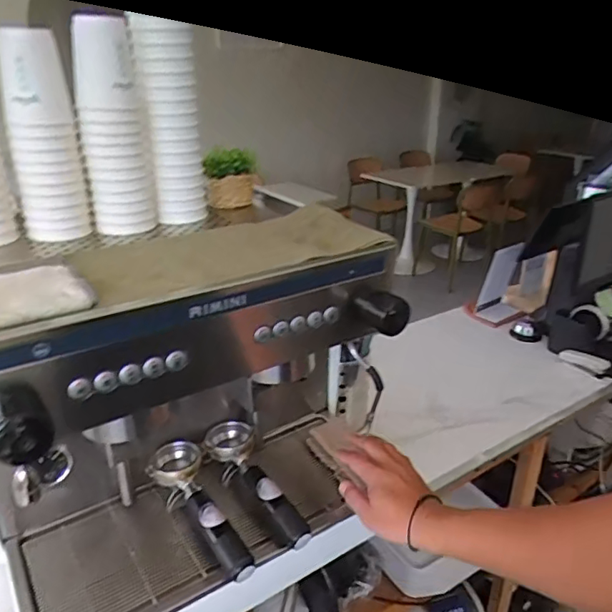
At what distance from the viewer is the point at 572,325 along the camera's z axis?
1.253 meters

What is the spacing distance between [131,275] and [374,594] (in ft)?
2.903

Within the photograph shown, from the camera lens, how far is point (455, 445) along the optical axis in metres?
1.089

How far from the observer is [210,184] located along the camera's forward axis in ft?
2.777

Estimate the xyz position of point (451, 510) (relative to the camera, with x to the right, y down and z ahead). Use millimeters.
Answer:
(165, 232, 606)

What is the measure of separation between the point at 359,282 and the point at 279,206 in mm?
265

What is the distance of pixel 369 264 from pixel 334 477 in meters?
0.326

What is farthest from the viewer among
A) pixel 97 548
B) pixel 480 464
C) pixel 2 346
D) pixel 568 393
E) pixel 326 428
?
pixel 568 393

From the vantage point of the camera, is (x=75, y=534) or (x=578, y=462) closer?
(x=75, y=534)

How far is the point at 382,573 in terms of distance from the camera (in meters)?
1.123

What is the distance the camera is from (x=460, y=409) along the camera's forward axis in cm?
108.6

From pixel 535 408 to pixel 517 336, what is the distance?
0.299m

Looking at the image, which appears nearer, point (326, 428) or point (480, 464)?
point (326, 428)

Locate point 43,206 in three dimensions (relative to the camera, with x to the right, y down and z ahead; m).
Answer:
(-0.346, -0.131, 0.707)

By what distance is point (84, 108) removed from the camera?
700 mm

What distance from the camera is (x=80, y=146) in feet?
2.317

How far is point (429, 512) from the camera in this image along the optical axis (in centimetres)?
61.0

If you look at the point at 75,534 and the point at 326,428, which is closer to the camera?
the point at 75,534

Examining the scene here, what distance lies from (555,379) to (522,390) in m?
0.092

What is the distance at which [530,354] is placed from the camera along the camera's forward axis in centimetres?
129.5

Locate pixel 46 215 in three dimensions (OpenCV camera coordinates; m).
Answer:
(-0.344, -0.120, 0.709)

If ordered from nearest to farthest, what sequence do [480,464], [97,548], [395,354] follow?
[97,548]
[480,464]
[395,354]

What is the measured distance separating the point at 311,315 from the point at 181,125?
315mm
